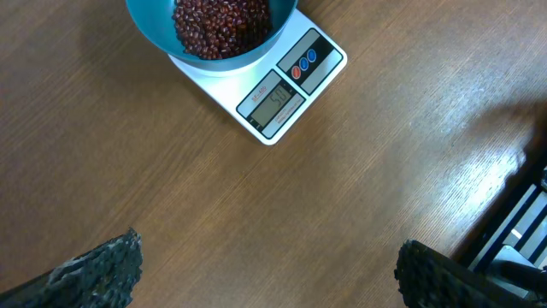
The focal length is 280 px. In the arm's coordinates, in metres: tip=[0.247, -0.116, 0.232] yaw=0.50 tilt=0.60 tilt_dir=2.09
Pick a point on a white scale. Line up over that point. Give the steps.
White scale: at (265, 92)
Where the gripper would land: (275, 211)
Error right in the picture ≈ -0.013 m
Error up in the picture ≈ 0.141 m
Picture right, in the arm's axes = (cos(yaw), sin(yaw)) = (cos(0.50), sin(0.50)) = (0.878, 0.479)
Picture up, in the arm's axes = (-sin(yaw), cos(yaw)) = (-0.479, 0.878)
Move = error right × picture right + error up × picture up = -0.013 × (0.878, 0.479) + 0.141 × (-0.479, 0.878) = (-0.079, 0.118) m
Goal = tip + move = (0.247, -0.116) + (-0.079, 0.118) = (0.168, 0.002) m
Distance to move = √((-0.079)² + 0.118²) = 0.142 m
Lined up before the move (within 0.02 m)? 0.142 ≥ 0.02, so no
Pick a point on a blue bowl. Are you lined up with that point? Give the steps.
Blue bowl: at (150, 12)
Where the gripper would land: (275, 211)
Error right in the picture ≈ -0.130 m
Error up in the picture ≈ 0.206 m
Picture right, in the arm's axes = (cos(yaw), sin(yaw)) = (cos(0.50), sin(0.50)) = (0.878, 0.479)
Picture up, in the arm's axes = (-sin(yaw), cos(yaw)) = (-0.479, 0.878)
Move = error right × picture right + error up × picture up = -0.130 × (0.878, 0.479) + 0.206 × (-0.479, 0.878) = (-0.213, 0.119) m
Goal = tip + move = (0.247, -0.116) + (-0.213, 0.119) = (0.034, 0.003) m
Distance to move = √((-0.213)² + 0.119²) = 0.244 m
Lined up (within 0.02 m)? 0.244 ≥ 0.02, so no
